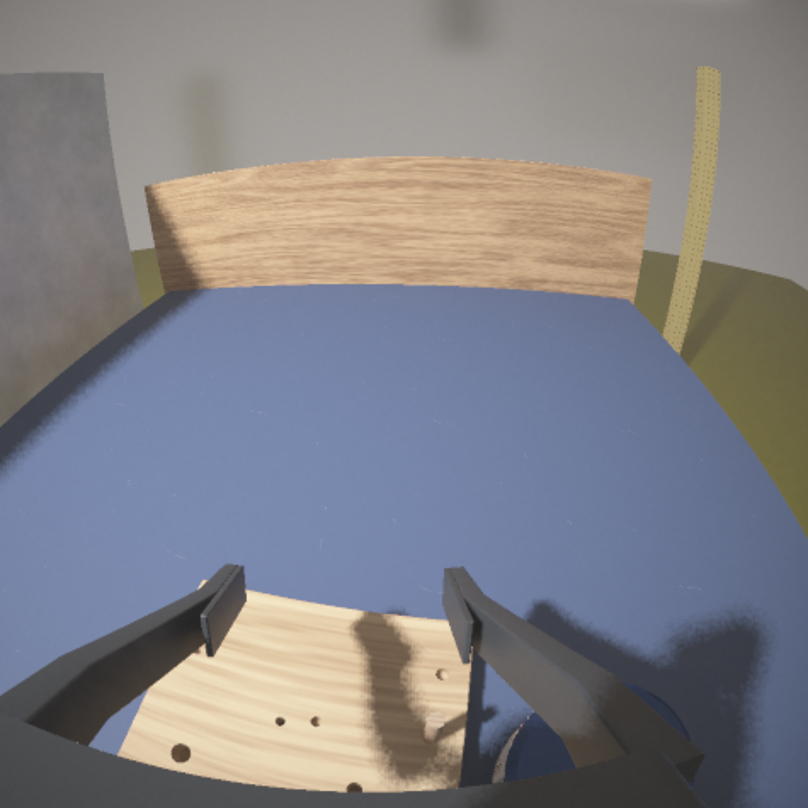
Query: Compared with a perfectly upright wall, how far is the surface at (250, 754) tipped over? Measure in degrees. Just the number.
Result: 90
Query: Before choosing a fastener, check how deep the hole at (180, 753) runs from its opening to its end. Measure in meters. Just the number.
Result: 0.011
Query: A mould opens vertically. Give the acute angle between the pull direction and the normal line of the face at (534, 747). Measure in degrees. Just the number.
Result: 0
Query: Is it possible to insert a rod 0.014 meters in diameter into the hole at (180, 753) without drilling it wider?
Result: No
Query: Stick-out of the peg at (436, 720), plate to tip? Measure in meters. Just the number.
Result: 0.028
